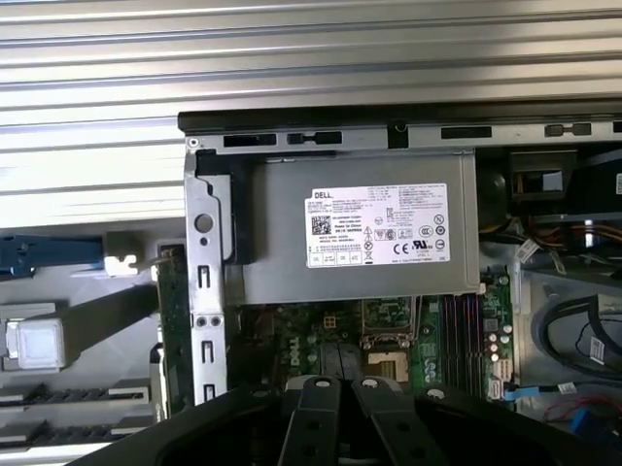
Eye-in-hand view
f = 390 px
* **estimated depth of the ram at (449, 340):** 35 centimetres
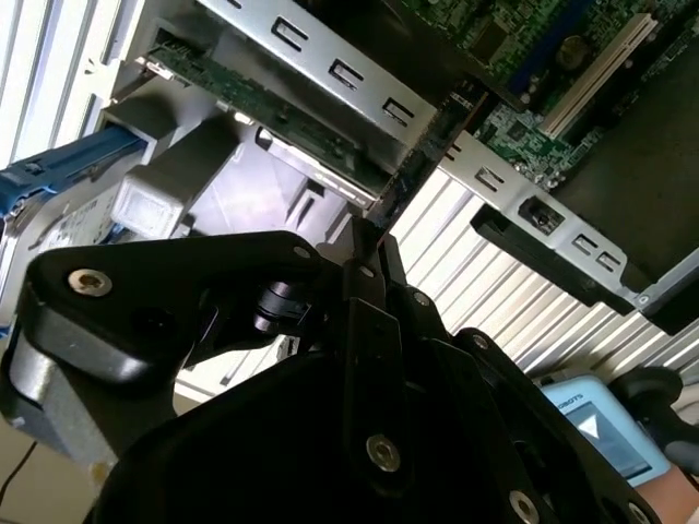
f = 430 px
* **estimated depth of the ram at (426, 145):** 15 centimetres
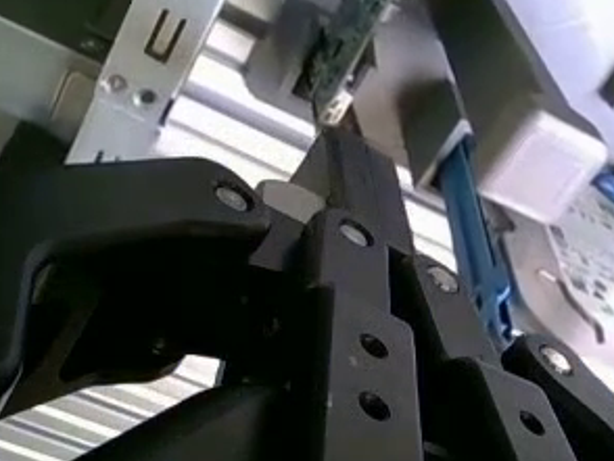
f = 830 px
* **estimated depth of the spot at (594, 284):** 29 centimetres
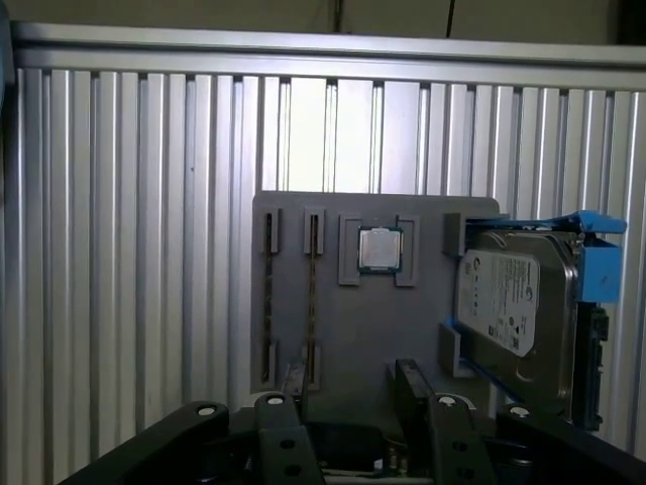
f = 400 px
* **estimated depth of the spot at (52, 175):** 33 centimetres
